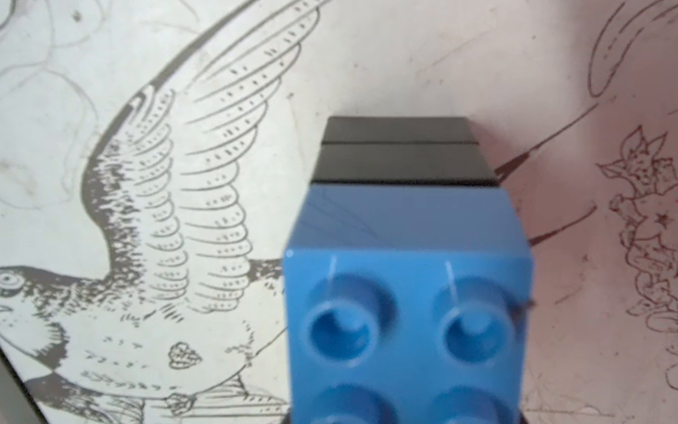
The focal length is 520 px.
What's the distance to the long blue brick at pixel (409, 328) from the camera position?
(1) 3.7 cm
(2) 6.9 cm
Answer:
(2)
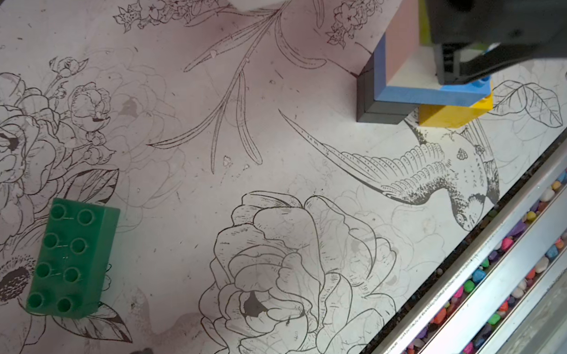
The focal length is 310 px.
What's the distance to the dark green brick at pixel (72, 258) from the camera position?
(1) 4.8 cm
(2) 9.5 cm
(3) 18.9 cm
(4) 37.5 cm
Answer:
(3)
